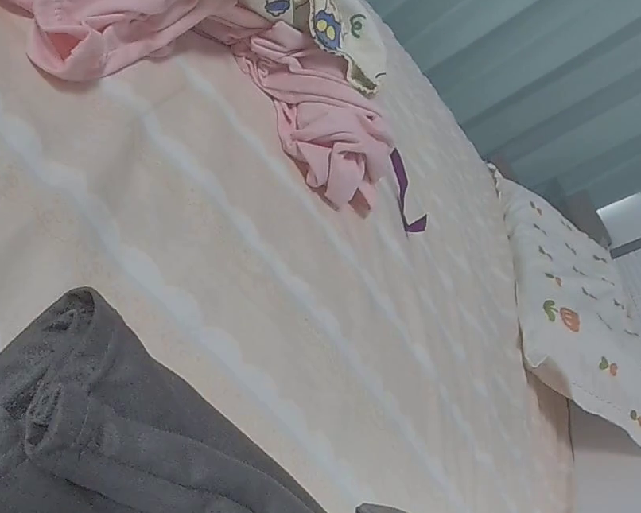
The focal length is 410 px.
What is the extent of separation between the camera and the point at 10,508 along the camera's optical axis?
0.086m

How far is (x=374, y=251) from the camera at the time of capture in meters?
0.382

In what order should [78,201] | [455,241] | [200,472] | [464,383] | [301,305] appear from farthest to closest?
[455,241]
[464,383]
[301,305]
[78,201]
[200,472]

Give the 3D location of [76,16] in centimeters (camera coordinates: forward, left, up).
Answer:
(19.0, 12.4, 14.3)

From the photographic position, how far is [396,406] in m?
0.316

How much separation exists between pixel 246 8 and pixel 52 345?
30.0 centimetres

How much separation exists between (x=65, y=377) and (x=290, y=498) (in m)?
0.114

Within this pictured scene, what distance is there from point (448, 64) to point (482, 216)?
0.822 m

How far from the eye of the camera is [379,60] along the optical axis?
0.386m

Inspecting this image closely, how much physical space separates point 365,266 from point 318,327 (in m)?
0.100

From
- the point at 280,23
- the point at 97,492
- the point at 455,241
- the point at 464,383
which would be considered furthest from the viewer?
the point at 455,241

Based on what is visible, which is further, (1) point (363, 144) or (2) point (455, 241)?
(2) point (455, 241)

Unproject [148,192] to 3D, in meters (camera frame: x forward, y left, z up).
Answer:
(0.200, 0.086, 0.035)

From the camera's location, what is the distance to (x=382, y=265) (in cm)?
38.3

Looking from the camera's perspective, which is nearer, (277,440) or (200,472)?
(200,472)

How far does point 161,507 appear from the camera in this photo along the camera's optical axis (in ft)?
0.412

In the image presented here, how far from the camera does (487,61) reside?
54.57 inches

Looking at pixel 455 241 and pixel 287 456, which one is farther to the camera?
pixel 455 241

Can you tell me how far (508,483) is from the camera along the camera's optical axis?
482 millimetres

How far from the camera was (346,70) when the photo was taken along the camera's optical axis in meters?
0.344

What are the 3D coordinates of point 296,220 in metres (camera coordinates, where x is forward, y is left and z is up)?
(0.299, 0.017, 0.025)

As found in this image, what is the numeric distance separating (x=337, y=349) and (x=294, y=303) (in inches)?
1.84

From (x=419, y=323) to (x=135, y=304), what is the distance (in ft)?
0.965
